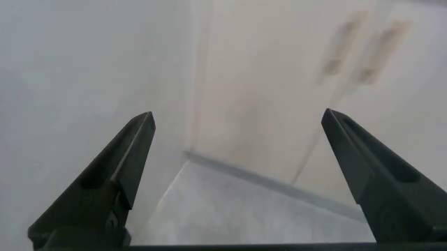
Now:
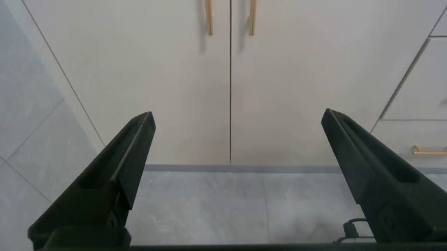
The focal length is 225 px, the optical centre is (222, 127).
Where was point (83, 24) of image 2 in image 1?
[236, 41]
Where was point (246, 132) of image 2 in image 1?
[317, 161]
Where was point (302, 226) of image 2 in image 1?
out of view
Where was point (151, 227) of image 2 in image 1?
[207, 214]
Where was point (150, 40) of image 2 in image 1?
[279, 66]
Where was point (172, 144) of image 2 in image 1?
[249, 150]
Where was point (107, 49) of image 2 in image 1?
[243, 63]
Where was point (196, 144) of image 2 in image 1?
[269, 157]
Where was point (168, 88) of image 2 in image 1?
[273, 105]
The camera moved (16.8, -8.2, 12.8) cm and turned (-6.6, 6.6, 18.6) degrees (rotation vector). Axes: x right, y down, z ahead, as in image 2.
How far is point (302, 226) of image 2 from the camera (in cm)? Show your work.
Match in image 1: out of view, so can't triangulate
Depth by eye ≈ 71.4 cm
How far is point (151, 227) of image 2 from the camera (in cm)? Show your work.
Match in image 1: (207, 214)
Lens distortion: small
Corrected for the turn = (207, 214) rotated by (6.6, -6.6, -18.6) degrees = (206, 191)
Shift in x = 206 - 151 = 55 px
Pixels from centre = 206 - 222 = -16 px
Depth = (focal length × move right - pixels from centre × move ahead) / shift = (225 × 16.8 - (-16) × 12.8) / 55 = (3780 - (-204.8)) / 55 = 3984.8 / 55 = 72.5 cm
